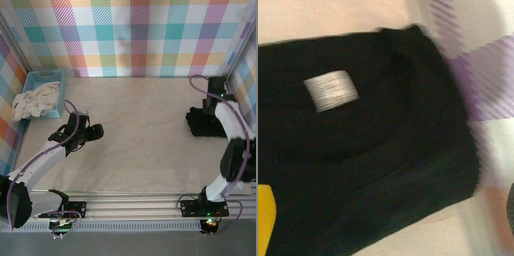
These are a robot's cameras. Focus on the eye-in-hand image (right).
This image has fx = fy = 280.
Distance between end-effector fingertips and the small pale label near column 332, row 91, in cm?
15.3 cm

